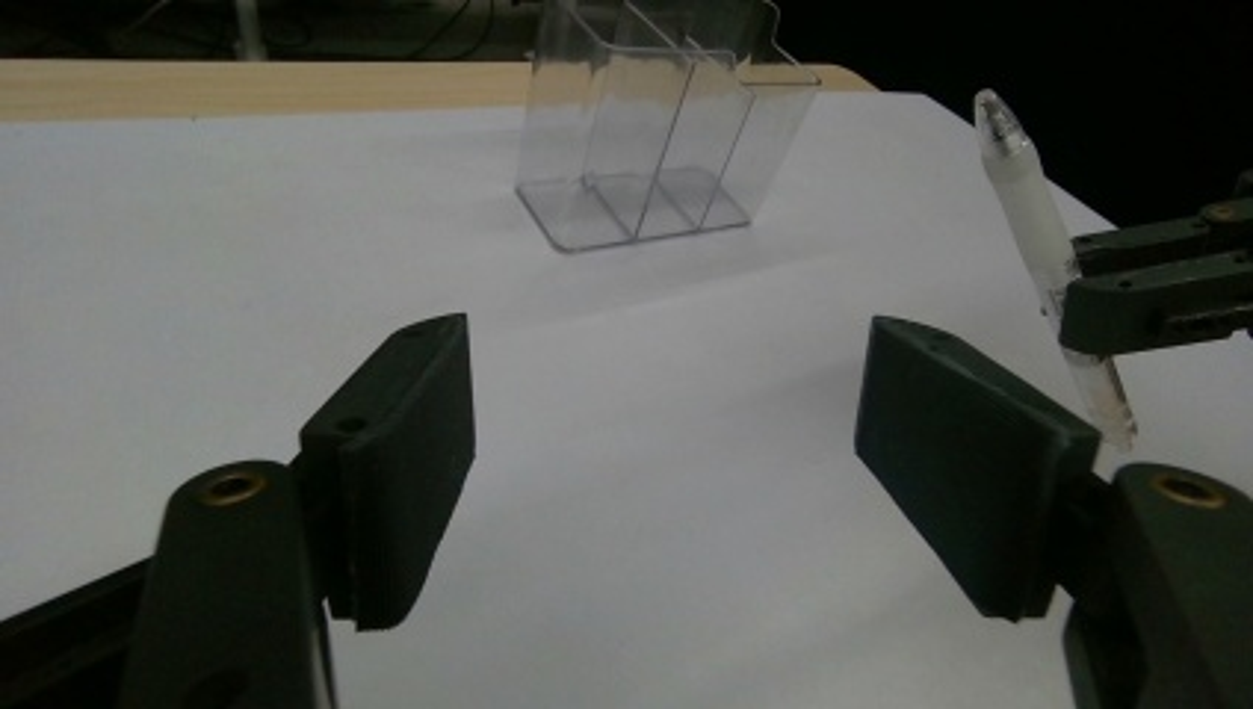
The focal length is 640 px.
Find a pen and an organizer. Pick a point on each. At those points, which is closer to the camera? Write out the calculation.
Pen: at (1006, 149), depth ≈ 16.0 cm
Organizer: at (672, 96), depth ≈ 26.8 cm
Depths: 16.0 < 26.8
Closer to the camera: pen
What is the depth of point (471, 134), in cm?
36.4
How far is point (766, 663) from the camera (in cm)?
20.2
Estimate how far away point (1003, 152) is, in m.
0.16
